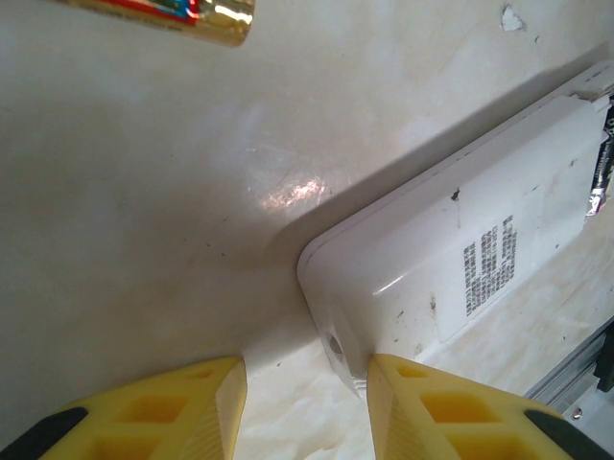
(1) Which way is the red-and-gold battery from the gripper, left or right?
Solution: Left.
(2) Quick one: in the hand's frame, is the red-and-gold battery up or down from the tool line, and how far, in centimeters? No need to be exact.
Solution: 8cm up.
